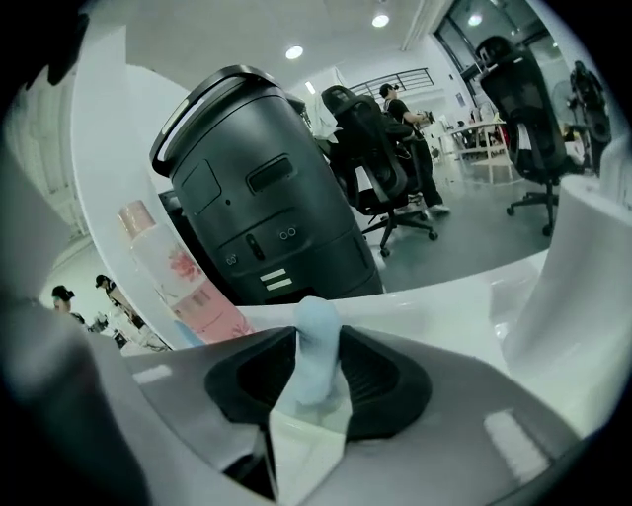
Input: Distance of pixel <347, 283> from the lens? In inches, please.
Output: Somewhere near 17.8 inches.
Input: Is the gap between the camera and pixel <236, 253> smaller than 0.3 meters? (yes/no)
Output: no
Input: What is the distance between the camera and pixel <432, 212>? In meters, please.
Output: 1.162 meters.
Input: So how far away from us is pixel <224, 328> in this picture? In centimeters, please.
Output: Around 12.1 centimeters.
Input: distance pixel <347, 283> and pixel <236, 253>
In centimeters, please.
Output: Straight line: 36.3 centimeters.
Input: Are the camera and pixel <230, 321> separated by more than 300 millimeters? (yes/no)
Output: no
